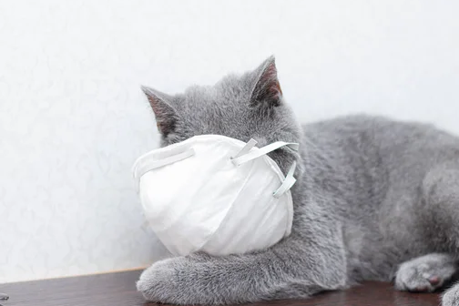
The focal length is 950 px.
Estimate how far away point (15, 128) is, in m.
0.783
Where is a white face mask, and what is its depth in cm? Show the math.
Position in the image: (215, 195)
Endpoints: (138, 188), (291, 202)
Apparent size = √((291 − 138)² + (202 − 188)²) = 154 px
True size ≈ 11.5 cm
Distance = focal length × true size / apparent size = 950 × 11.5 / 154 = 70.9 cm
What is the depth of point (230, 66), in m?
0.892
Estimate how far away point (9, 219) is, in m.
0.781
